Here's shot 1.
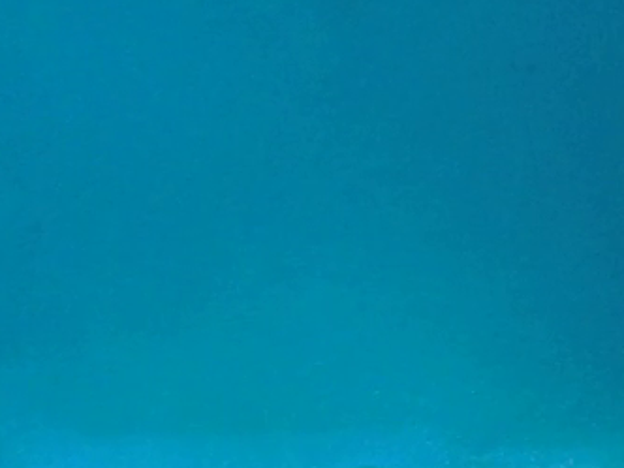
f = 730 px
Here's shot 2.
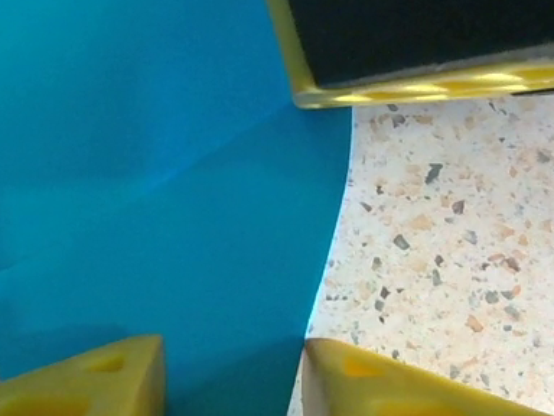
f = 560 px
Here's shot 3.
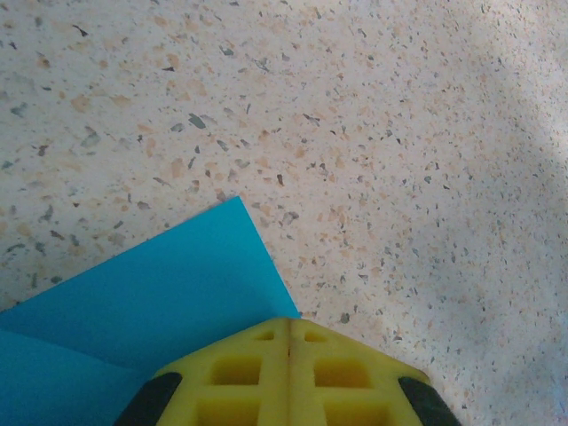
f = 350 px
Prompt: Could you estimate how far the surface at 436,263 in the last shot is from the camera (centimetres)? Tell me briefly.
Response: Roughly 13.7 centimeters.

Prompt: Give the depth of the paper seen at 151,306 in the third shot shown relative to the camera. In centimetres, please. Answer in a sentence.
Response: Its depth is about 8.1 centimeters.

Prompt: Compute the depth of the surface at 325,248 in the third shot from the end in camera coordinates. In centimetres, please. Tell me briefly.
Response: 10.3 centimeters.

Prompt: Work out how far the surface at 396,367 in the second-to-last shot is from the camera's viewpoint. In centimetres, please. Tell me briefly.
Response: 8.1 centimeters from the camera.

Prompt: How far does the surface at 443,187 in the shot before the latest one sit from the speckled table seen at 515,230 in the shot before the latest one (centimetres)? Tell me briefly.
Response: 1.7 centimeters or so.

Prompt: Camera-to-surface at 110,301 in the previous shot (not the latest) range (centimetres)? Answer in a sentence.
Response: I'd estimate 11.6 centimeters.

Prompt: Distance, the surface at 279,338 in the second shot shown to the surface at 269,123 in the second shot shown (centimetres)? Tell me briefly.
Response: About 4.8 centimeters, straight-line.

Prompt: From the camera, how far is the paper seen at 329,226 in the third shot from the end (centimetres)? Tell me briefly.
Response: 10.2 centimeters.

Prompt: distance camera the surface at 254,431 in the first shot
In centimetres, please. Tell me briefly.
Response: Roughly 10.6 centimeters from the viewpoint.

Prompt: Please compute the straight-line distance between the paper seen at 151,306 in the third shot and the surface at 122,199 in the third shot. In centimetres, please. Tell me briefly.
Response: About 2.6 centimeters apart.

